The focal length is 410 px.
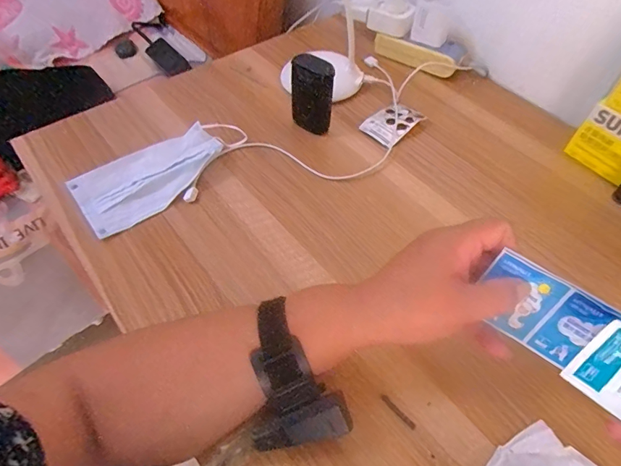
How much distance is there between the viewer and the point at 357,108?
57.4cm

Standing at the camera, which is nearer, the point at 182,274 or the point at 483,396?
the point at 483,396

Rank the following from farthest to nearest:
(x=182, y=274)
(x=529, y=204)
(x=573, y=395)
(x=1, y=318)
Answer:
(x=1, y=318)
(x=529, y=204)
(x=182, y=274)
(x=573, y=395)

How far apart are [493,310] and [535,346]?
0.054 m

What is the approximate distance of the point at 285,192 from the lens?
1.525 ft

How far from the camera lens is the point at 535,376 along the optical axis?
353 millimetres

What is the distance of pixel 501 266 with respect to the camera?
0.279 metres

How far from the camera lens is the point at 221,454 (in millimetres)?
302

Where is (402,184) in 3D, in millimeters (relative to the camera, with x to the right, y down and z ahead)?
(109, -57, 483)

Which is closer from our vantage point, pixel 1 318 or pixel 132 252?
pixel 132 252

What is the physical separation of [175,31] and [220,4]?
0.757 ft

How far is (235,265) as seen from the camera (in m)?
0.414

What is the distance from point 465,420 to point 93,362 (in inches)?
11.40

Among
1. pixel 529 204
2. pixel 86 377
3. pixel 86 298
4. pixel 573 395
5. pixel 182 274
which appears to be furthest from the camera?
pixel 86 298

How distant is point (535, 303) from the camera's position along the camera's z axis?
28.1 cm

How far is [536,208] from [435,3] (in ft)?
1.028

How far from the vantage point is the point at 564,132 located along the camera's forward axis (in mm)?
542

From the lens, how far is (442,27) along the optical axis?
58.5cm

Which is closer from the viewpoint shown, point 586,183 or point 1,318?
point 586,183

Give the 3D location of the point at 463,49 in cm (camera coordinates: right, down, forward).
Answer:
(22.4, -26.9, 59.9)

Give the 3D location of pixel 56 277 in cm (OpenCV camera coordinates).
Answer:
(-50.4, 8.8, 81.4)

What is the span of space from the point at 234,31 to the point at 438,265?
0.800 meters

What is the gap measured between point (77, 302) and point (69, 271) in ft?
0.299
